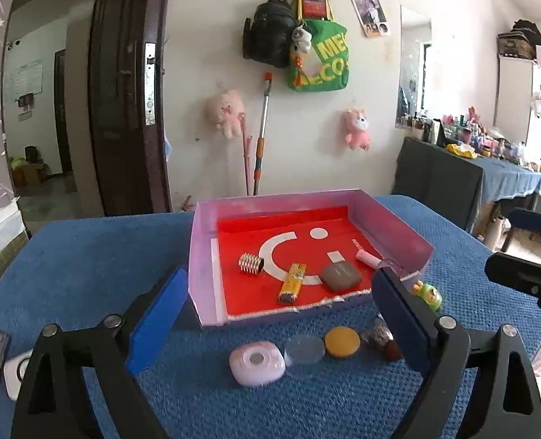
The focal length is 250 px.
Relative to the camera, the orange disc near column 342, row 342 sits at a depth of 0.234 m.
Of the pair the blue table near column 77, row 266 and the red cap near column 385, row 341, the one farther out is the blue table.
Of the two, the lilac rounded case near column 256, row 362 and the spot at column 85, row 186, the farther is the spot at column 85, row 186.
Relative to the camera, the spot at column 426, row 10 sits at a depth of 1.007 m.
